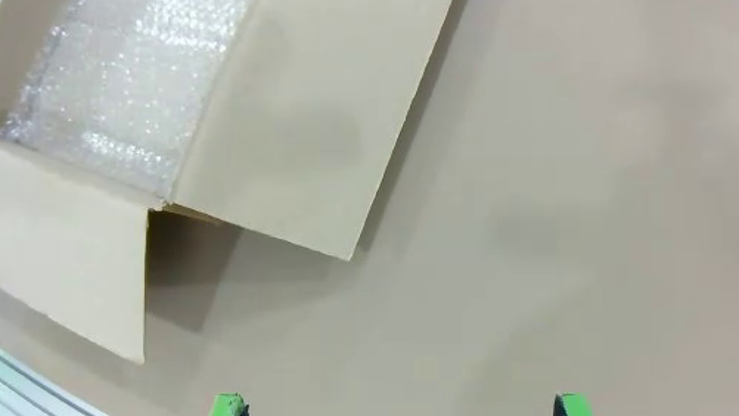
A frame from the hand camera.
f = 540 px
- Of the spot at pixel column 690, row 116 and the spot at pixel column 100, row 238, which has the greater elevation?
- the spot at pixel column 100, row 238
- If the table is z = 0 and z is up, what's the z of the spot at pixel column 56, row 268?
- 7.9 centimetres
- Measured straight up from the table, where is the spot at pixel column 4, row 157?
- 10.9 centimetres
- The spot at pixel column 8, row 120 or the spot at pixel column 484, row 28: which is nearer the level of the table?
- the spot at pixel column 484, row 28
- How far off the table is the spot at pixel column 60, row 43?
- 1.8 centimetres
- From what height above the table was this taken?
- 38.7 centimetres
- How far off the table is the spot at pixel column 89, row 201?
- 10.6 centimetres
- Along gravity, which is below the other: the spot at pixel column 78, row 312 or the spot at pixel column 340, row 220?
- the spot at pixel column 340, row 220
